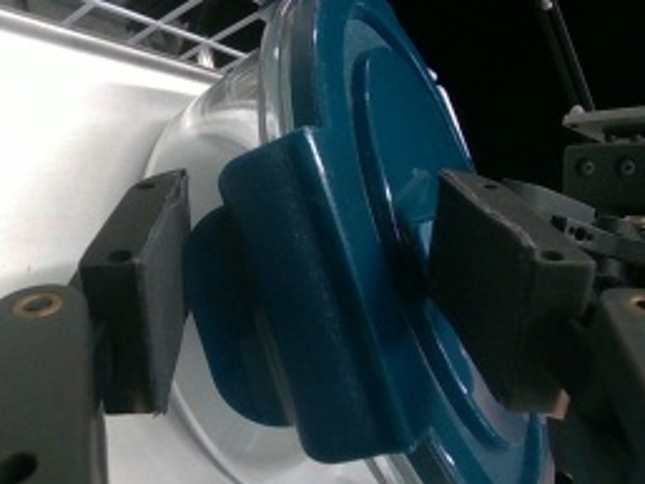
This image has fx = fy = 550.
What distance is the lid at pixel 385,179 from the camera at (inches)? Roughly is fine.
4 in.
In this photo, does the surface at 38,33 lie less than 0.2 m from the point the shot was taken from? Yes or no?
Yes.
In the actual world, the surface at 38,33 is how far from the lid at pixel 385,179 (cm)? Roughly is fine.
10 cm.
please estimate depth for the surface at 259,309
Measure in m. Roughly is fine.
0.08 m.
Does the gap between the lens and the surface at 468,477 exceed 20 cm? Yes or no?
No.
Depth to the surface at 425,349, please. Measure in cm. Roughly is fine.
9 cm.
